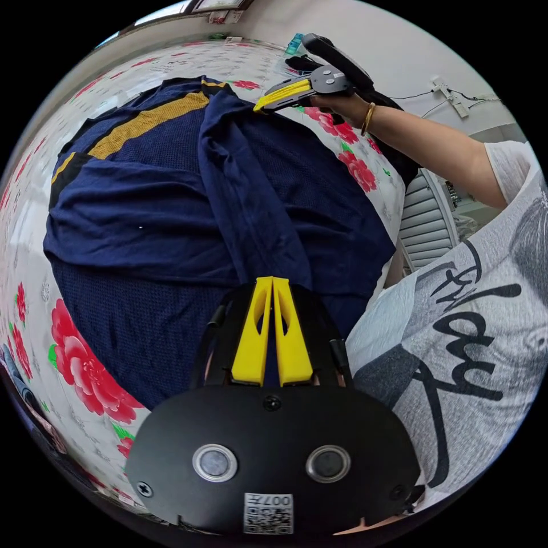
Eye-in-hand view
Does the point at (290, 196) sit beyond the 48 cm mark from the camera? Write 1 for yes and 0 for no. 0
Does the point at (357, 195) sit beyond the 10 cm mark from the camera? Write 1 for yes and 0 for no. 1
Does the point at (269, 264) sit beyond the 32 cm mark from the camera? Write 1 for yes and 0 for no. 0
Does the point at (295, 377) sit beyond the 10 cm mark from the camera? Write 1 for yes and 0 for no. 0
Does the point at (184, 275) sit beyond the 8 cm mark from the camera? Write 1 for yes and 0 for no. 1
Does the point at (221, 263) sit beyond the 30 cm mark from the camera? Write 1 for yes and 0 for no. 0
